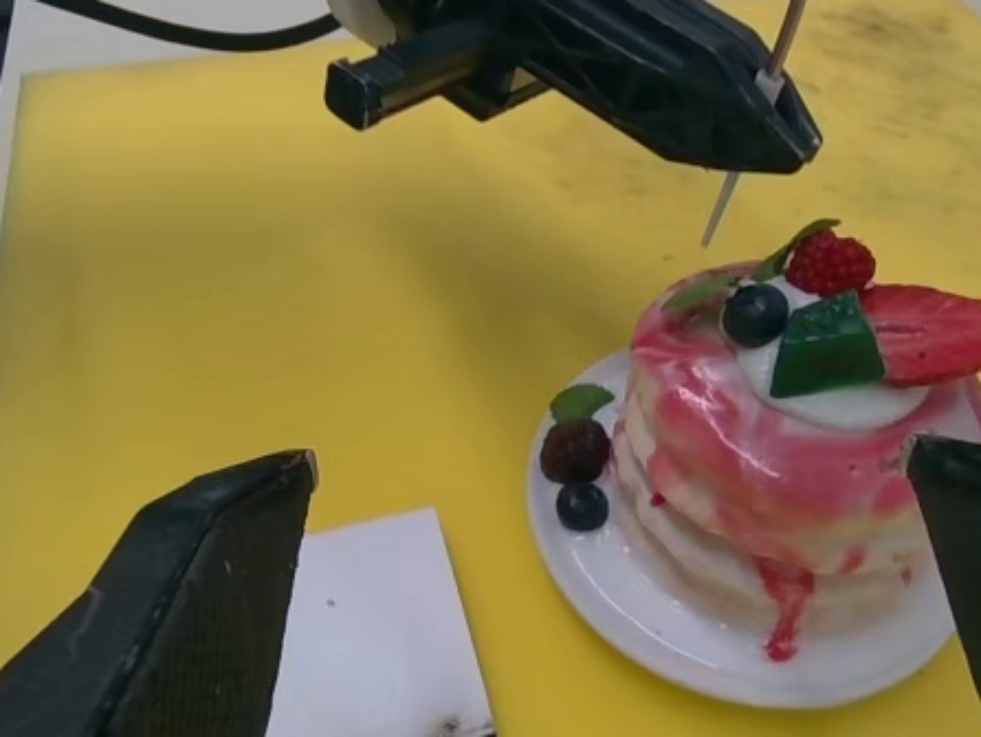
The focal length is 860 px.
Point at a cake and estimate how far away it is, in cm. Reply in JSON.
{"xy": [788, 372], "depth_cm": 17.8}
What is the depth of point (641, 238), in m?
0.334
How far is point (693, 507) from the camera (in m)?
0.192
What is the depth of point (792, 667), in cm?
20.0
